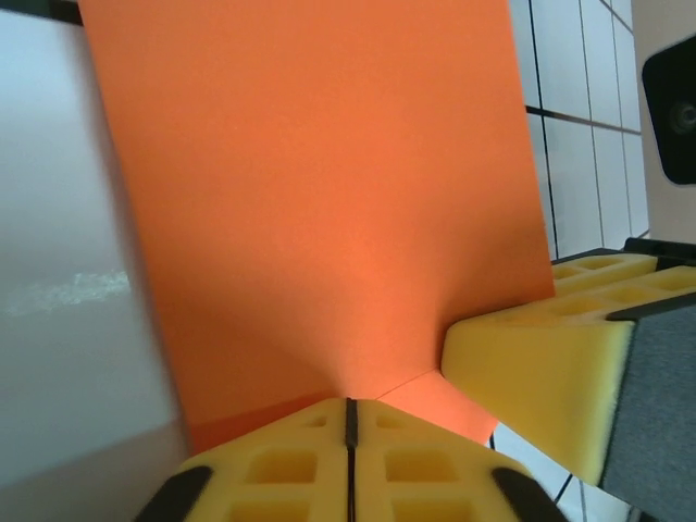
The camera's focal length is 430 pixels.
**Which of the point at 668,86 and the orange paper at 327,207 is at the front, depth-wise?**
Closer: the orange paper at 327,207

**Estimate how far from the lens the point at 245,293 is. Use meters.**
It's roughly 0.085 m from the lens.

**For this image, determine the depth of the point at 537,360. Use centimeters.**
About 9.3 cm from the camera.

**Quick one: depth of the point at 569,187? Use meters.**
It's 0.259 m away.

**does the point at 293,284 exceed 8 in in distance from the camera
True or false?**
false

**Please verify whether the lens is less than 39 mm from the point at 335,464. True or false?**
false

